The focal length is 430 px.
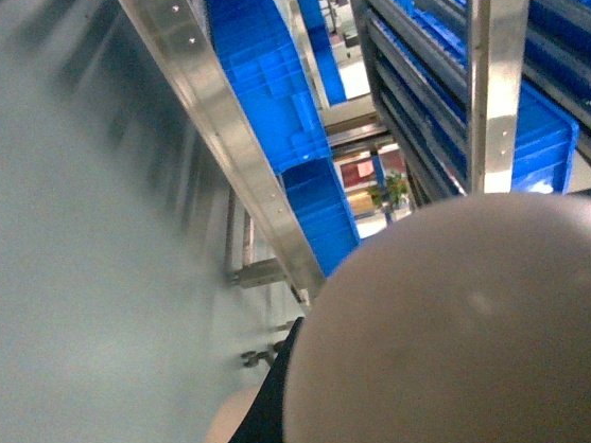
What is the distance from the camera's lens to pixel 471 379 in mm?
66

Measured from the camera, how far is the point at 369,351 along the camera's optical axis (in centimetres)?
7.5

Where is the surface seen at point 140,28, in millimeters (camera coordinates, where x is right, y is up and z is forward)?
(-273, 342, 759)

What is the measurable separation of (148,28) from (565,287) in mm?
839

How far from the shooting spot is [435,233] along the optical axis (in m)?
0.082

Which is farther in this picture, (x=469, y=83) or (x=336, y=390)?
(x=469, y=83)

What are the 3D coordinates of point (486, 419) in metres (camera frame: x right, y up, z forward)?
(0.029, -0.031, 0.064)

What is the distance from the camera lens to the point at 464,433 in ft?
0.211

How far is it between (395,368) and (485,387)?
1.4 centimetres

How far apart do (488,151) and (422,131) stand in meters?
0.549

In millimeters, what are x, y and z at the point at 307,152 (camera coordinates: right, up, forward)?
(29, 174, 1072)

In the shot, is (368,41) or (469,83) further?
(368,41)

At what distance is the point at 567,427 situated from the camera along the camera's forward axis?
6.1 cm

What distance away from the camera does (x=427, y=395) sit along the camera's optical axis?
6.8 centimetres

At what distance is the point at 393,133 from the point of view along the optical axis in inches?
75.27

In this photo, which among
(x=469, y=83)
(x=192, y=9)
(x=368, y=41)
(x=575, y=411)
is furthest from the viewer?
(x=368, y=41)

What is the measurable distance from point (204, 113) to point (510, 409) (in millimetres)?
893

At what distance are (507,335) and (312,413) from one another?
3.8 cm

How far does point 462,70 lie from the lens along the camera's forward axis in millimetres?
1145

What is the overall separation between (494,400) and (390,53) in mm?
1704

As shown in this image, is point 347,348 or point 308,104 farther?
point 308,104

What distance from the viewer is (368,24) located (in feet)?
5.644

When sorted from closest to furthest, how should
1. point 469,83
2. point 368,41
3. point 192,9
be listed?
1. point 192,9
2. point 469,83
3. point 368,41
